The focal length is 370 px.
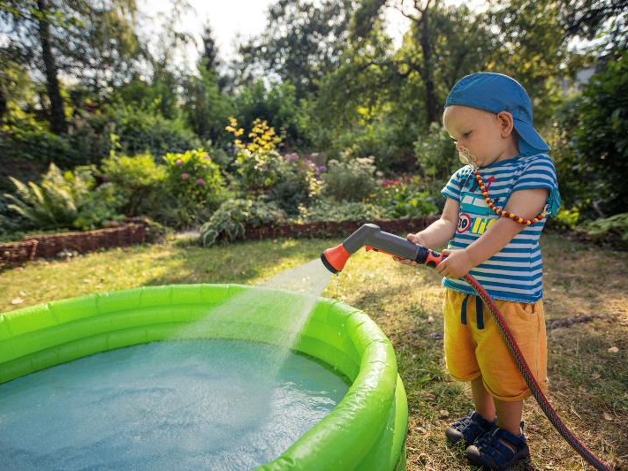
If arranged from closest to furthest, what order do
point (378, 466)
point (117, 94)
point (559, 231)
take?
point (378, 466), point (559, 231), point (117, 94)

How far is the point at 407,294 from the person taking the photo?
3363 mm

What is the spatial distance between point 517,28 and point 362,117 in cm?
551

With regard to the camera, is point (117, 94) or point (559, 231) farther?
point (117, 94)

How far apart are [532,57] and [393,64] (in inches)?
152

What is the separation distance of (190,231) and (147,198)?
51.1 inches

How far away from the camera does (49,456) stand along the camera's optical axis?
1713mm

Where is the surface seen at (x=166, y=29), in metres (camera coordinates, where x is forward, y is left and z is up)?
(11.14, 4.40, 6.15)

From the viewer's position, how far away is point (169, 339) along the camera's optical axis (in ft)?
8.94

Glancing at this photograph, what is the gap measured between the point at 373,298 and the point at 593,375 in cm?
168

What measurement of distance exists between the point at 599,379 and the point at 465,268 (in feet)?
4.44

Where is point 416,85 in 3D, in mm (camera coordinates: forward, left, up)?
(11560, -3239, 4735)

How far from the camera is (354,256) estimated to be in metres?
4.90

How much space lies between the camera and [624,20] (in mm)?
7258

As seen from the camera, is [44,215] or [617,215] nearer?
[617,215]

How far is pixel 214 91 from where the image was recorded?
15351 millimetres

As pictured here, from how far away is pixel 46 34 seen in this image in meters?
8.03

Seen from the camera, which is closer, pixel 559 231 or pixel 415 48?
pixel 559 231

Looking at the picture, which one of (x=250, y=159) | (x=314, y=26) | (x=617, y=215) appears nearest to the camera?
(x=617, y=215)

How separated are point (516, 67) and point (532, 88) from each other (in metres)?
0.80

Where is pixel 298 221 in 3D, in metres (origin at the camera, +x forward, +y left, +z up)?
(6.31, 0.27, 0.24)

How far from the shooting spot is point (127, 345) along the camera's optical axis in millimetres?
2704

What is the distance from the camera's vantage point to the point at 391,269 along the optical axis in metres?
4.21
